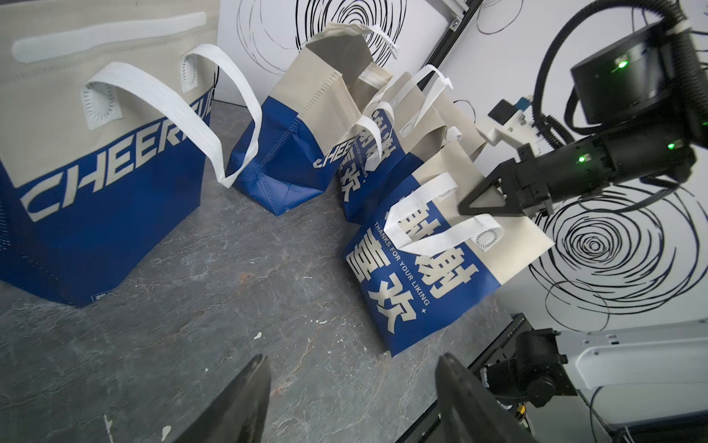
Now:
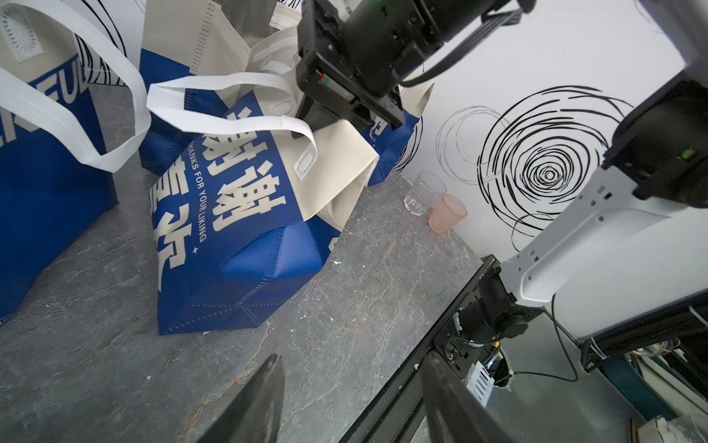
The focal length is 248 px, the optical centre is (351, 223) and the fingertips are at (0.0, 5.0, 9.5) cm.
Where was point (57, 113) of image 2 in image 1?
[214, 142]
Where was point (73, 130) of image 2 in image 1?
[219, 156]
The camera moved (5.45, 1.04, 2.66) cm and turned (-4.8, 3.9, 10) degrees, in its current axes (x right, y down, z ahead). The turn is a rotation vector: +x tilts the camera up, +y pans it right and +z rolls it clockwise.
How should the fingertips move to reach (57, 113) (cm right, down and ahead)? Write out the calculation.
Same point in image 1: (214, 142)
Lens distortion: small
Without the rotation = (214, 142) rotated by (4.8, -3.9, -10) degrees = (172, 143)
Shift in x = 172 - 57 = 115 px
Pixels from centre = 172 - 351 = -179 px
Depth = (focal length * move right - pixels from centre * move ahead) / shift = (248 * 5.45 - (-179) * 2.66) / 115 = (1351.6 - (-476.14)) / 115 = 1827.74 / 115 = 15.9 cm
Right of the camera ≈ -18.9 cm
Down from the camera ≈ -6.6 cm
From the fingertips = (right, down, depth) - fingertips = (-18.9, -6.6, 15.9) - (0.0, 5.0, 9.5) = (-18.9, -11.6, 6.4) cm
Would the fingertips close on that exact spot? no
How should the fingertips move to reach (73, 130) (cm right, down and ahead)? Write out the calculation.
Same point in image 1: (219, 156)
Lens distortion: small
Without the rotation = (219, 156) rotated by (4.8, -3.9, -10) degrees = (181, 157)
Shift in x = 181 - 73 = 108 px
Pixels from centre = 181 - 351 = -170 px
Depth = (focal length * move right - pixels from centre * move ahead) / shift = (248 * 5.45 - (-170) * 2.66) / 108 = (1351.6 - (-452.2)) / 108 = 1803.8 / 108 = 16.7 cm
Right of the camera ≈ -18.8 cm
Down from the camera ≈ -5.9 cm
From the fingertips = (right, down, depth) - fingertips = (-18.8, -5.9, 16.7) - (0.0, 5.0, 9.5) = (-18.8, -10.9, 7.2) cm
Would the fingertips close on that exact spot? no
